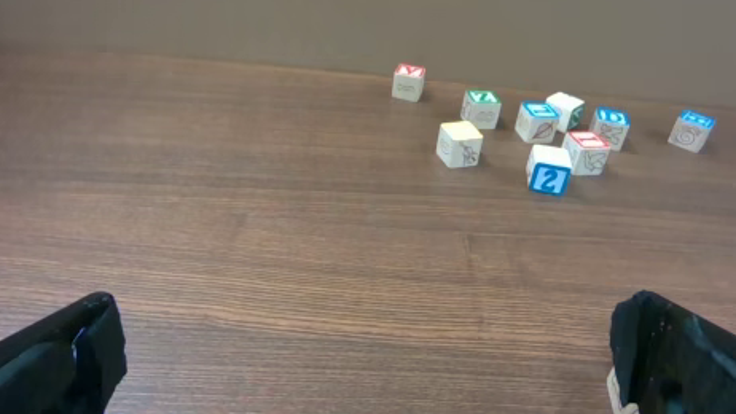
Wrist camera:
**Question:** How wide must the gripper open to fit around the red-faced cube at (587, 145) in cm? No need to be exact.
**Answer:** around 4 cm

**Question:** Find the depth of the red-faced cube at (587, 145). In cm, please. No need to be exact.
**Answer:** around 46 cm

